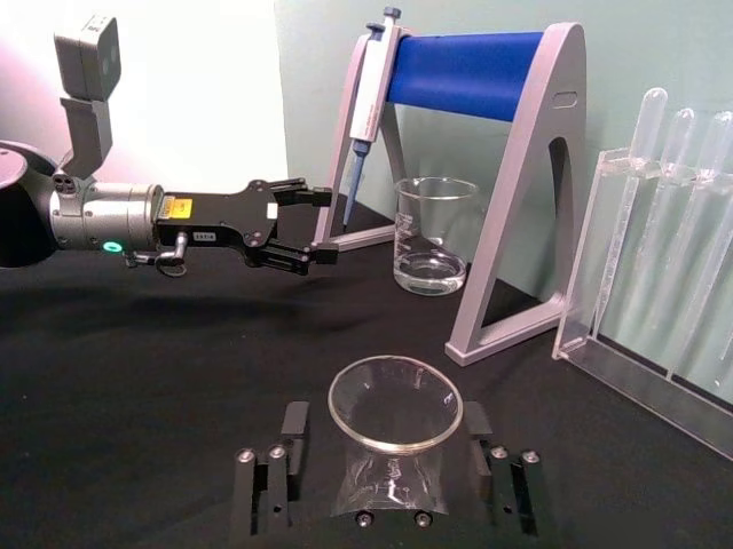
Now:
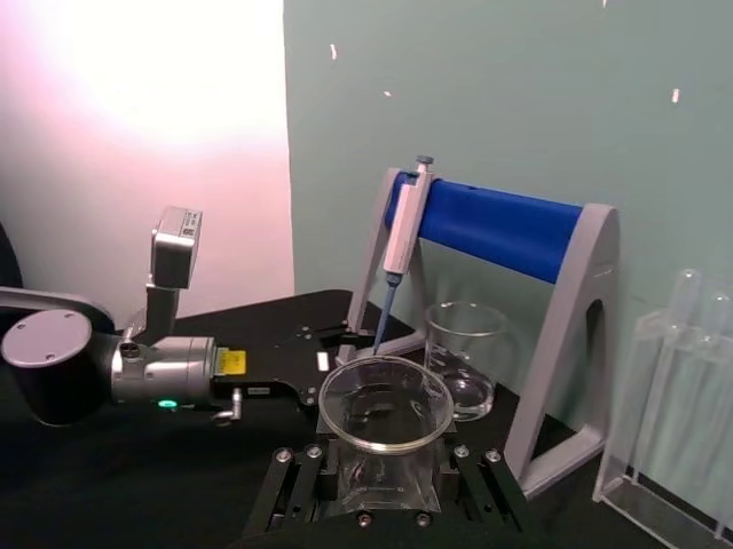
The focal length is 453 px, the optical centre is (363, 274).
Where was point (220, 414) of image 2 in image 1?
[162, 255]
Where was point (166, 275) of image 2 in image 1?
[76, 80]
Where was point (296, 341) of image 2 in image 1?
[247, 193]
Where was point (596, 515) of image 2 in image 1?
[550, 368]
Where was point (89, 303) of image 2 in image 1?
[30, 148]
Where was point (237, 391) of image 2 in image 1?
[182, 235]
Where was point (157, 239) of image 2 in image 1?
[57, 35]
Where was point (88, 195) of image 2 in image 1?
hidden
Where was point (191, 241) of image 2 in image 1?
[96, 39]
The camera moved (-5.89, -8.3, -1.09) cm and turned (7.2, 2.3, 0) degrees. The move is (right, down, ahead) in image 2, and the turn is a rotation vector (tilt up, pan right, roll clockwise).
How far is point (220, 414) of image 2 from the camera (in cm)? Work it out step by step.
Same point in image 1: (162, 255)
Lens distortion: small
With the camera's turn undone = (162, 255) rotated by (-7.2, -2.3, 0) degrees = (139, 312)
Disparity in y = 312 - 414 = -102 px
Pixels from centre = 312 - 274 = 38 px
Depth = (focal length · move down - pixels from centre · move ahead) / disparity = (453 · (-8.3) - 38 · (-1.09)) / (-102) = (-3759.9 - (-41.42)) / (-102) = -3718.48 / (-102) = 36.5 cm
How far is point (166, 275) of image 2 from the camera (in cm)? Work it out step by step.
Same point in image 1: (76, 80)
Lens distortion: small
With the camera's turn undone = (76, 80) rotated by (-7.2, -2.3, 0) degrees = (63, 140)
Disparity in y = 140 - 275 = -135 px
Pixels from centre = 140 - 274 = -134 px
Depth = (focal length · move down - pixels from centre · move ahead) / disparity = (453 · (-8.3) - (-134) · (-1.09)) / (-135) = (-3759.9 - 146.06) / (-135) = -3905.96 / (-135) = 28.9 cm
